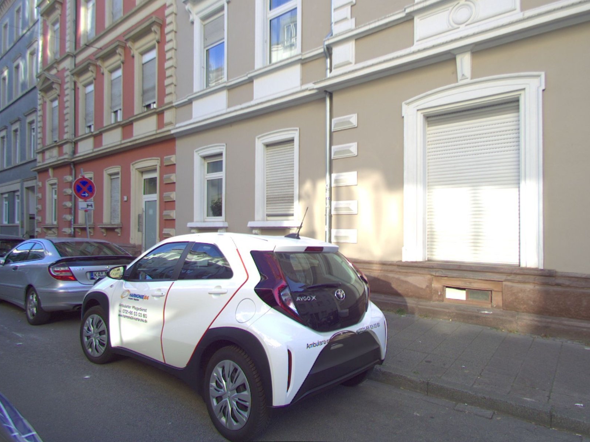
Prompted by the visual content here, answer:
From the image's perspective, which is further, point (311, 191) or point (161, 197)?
point (161, 197)

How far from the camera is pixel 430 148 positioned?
6.33m

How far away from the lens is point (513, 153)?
5593mm

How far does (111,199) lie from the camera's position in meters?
13.7

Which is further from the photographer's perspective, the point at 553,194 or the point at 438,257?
the point at 438,257

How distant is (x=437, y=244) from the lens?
245 inches

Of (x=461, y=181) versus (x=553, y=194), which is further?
(x=461, y=181)

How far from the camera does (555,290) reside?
4849mm

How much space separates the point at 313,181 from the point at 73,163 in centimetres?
1238

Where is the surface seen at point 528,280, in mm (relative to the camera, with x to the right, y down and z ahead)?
(3207, 786, 5088)

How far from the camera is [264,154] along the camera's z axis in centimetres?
876

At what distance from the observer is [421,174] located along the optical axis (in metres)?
6.18

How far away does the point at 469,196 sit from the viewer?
5.93m

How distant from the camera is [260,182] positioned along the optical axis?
8716 millimetres

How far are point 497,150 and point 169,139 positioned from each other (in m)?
8.83

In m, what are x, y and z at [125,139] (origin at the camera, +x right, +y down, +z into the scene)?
(-5.90, -2.78, 12.75)

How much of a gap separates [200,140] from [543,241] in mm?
8237

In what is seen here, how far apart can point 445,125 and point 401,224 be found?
1751mm

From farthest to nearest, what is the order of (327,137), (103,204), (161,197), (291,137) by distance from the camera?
(103,204) > (161,197) > (291,137) > (327,137)

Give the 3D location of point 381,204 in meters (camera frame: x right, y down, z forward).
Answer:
(1.54, -0.29, 6.57)

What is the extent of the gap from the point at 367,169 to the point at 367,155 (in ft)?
0.87

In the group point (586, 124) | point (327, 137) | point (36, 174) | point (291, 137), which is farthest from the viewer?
point (36, 174)

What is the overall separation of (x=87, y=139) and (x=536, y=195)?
49.9 ft
